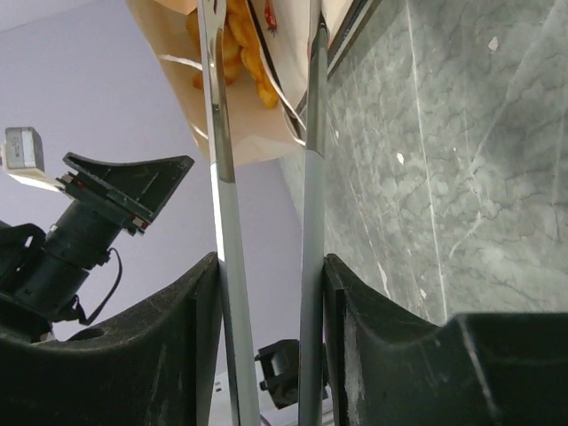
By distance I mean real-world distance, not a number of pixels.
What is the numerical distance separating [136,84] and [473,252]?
0.813 metres

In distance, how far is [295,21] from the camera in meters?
0.311

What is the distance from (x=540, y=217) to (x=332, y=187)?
28.6 cm

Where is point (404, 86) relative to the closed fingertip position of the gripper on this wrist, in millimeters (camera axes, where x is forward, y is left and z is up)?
(28, -60, 77)

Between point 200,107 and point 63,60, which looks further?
point 63,60

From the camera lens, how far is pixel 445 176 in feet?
0.557

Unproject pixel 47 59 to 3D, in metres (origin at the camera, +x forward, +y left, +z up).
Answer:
(0.798, 0.491, 0.320)

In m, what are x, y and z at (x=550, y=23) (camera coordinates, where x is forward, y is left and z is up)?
(0.094, -0.066, 0.047)

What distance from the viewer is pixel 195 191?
2.733ft

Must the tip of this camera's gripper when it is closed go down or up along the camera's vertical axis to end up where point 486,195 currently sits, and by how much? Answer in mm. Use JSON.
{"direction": "up", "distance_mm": 25}

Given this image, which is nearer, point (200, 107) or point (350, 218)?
point (350, 218)

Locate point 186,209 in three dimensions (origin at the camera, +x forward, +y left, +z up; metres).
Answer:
(0.833, 0.209, 0.009)

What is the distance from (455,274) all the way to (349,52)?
0.140 metres

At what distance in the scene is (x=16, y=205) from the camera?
2.606 feet

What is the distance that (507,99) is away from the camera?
0.117 meters

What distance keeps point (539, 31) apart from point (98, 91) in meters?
0.872

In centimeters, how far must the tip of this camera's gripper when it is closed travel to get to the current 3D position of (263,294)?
73.3

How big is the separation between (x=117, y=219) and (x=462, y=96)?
1.119 feet

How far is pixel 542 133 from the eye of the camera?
108 mm

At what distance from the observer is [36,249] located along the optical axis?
368 mm

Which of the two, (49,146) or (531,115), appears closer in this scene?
(531,115)

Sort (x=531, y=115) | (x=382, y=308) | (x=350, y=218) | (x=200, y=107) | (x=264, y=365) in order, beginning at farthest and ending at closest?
(x=264, y=365)
(x=200, y=107)
(x=350, y=218)
(x=531, y=115)
(x=382, y=308)

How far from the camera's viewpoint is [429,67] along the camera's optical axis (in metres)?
0.152

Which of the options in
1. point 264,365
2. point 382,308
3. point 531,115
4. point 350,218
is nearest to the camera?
point 382,308

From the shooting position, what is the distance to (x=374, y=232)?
0.307 metres

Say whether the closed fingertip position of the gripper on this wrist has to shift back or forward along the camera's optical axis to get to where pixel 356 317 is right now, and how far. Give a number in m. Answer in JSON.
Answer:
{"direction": "back", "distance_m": 0.069}

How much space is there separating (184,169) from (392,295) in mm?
251
